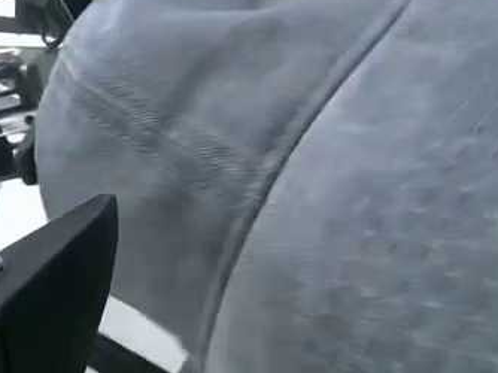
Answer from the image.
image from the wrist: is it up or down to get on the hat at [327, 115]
Up
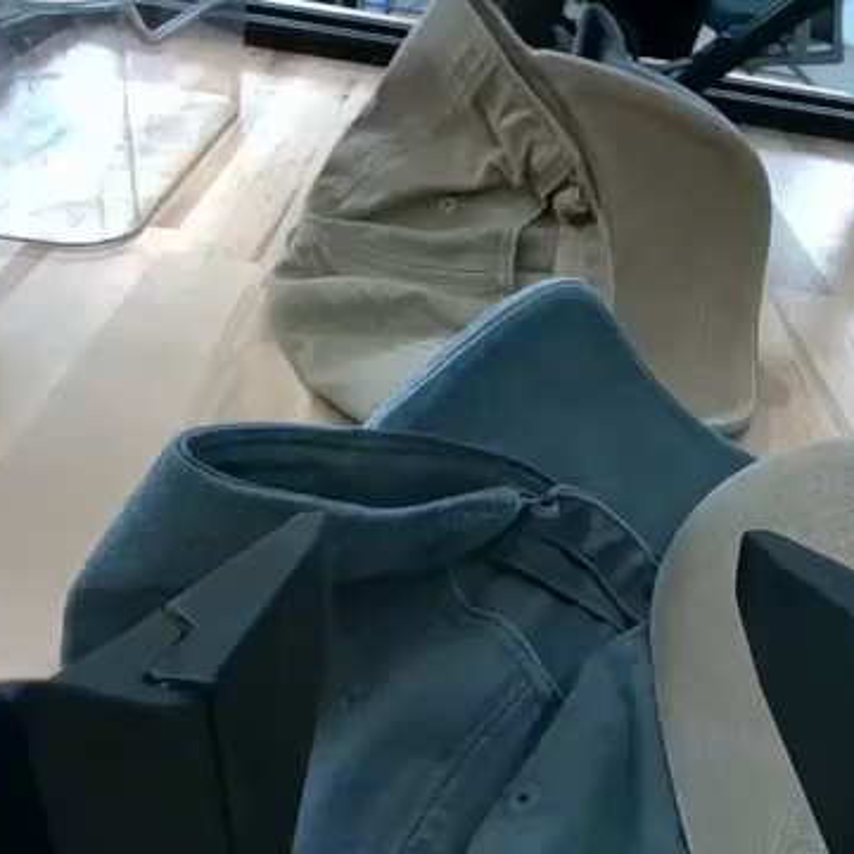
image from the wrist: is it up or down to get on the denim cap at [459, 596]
Down
